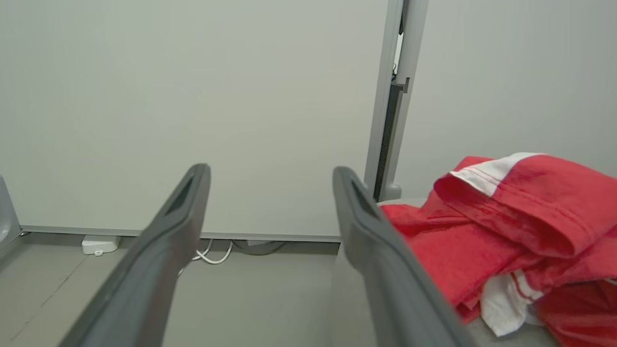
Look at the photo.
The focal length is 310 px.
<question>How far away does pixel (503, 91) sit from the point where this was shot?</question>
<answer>~727mm</answer>
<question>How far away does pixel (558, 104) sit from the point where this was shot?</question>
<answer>~745mm</answer>
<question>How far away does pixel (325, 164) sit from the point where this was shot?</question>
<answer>~778mm</answer>
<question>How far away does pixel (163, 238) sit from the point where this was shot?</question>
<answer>~75mm</answer>
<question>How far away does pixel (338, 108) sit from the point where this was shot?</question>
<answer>~718mm</answer>
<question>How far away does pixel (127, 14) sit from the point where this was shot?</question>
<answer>~595mm</answer>
